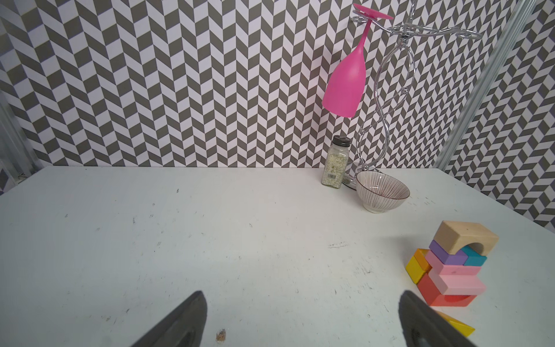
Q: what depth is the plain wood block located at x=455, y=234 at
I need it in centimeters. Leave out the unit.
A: 24.2
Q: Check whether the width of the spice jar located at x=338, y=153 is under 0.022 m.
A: No
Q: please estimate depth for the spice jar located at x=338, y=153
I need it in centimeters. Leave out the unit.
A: 46.0
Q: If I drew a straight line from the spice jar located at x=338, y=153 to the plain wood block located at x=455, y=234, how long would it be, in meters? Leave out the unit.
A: 0.274
